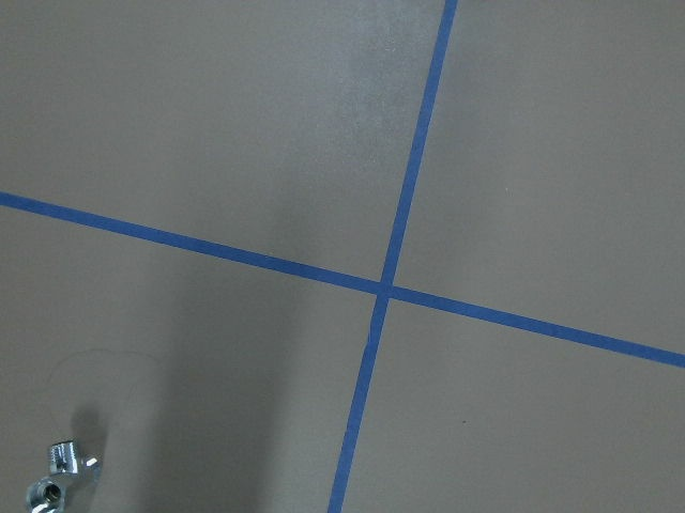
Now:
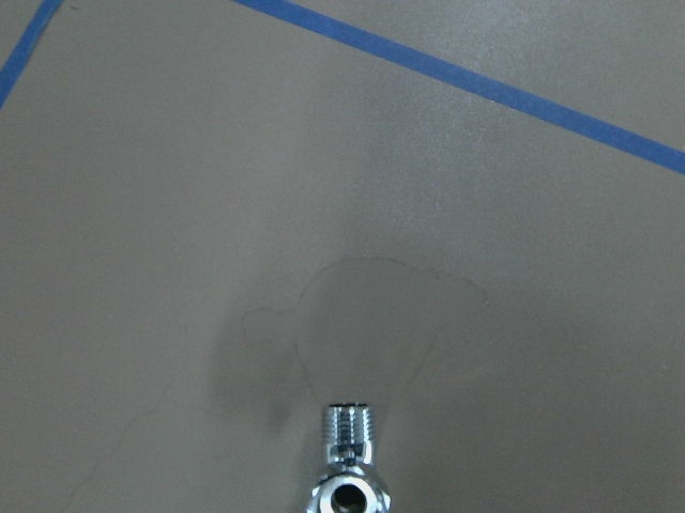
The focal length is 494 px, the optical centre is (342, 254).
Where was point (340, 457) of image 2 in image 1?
[58, 471]
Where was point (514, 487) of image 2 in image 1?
[183, 469]
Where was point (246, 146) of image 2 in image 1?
[5, 293]
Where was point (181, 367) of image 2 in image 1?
out of view
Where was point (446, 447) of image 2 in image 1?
[143, 453]
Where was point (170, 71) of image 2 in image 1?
out of view
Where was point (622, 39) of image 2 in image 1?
[231, 192]
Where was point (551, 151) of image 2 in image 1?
[192, 268]
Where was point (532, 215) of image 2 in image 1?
[183, 309]
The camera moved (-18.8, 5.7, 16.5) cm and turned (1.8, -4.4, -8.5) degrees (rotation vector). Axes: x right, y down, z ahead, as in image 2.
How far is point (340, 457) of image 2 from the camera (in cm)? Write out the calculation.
Match in image 1: (58, 471)
Lens distortion: small
With the camera's turn undone = (58, 471) rotated by (-1.8, 4.4, 8.5) degrees = (74, 439)
Shift in x = 74 − 340 = -266 px
Pixels from centre = 74 − 342 = -268 px
Depth = (focal length × move right − pixels from centre × move ahead) / shift = (494 × (-18.8) − (-268) × 16.5) / (-266) = (-9287.2 − (-4422)) / (-266) = -4865.2 / (-266) = 18.3 cm
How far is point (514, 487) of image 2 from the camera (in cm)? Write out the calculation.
Match in image 1: (183, 469)
Lens distortion: small
With the camera's turn undone = (183, 469) rotated by (-1.8, 4.4, 8.5) degrees = (191, 459)
Shift in x = 191 − 514 = -323 px
Pixels from centre = 191 − 342 = -151 px
Depth = (focal length × move right − pixels from centre × move ahead) / shift = (494 × (-18.8) − (-151) × 16.5) / (-323) = (-9287.2 − (-2491.5)) / (-323) = -6795.7 / (-323) = 21.0 cm
